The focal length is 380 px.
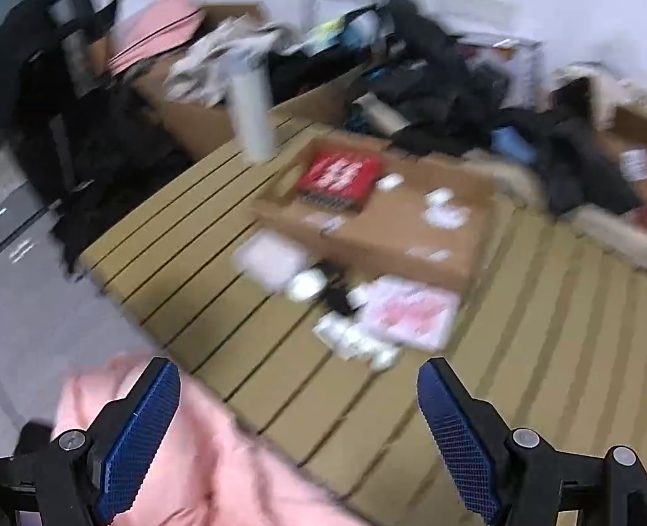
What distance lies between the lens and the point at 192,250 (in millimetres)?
565

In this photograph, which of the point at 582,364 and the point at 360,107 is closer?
the point at 582,364

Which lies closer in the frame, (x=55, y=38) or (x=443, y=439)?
(x=443, y=439)

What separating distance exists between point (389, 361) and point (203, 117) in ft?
2.59

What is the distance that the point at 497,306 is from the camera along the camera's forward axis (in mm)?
465

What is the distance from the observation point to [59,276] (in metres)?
1.22

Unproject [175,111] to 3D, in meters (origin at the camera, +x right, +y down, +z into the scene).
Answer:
(-0.412, -0.431, 0.958)

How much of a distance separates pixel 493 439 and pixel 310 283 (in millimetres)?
417

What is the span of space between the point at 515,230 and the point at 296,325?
14.63 inches

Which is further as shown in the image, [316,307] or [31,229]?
[31,229]

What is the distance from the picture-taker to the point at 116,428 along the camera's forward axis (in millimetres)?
73

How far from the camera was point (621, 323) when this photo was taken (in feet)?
1.38

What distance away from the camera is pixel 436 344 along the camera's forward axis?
41.2 cm

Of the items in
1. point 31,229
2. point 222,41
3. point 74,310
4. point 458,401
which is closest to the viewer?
point 458,401

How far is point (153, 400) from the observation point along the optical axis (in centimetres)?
9.1

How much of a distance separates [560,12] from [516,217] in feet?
2.13

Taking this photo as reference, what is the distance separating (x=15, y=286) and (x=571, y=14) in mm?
2122

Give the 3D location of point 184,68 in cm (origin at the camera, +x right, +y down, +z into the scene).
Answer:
(-36.3, -51.7, 86.9)

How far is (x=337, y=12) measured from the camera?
1087 mm

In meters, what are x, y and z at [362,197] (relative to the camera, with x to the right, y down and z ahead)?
(0.060, -0.099, 0.575)

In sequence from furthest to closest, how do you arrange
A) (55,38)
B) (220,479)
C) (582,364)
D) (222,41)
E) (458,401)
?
1. (222,41)
2. (55,38)
3. (582,364)
4. (220,479)
5. (458,401)

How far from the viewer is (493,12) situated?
0.81 meters

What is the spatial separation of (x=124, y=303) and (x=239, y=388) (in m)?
0.23
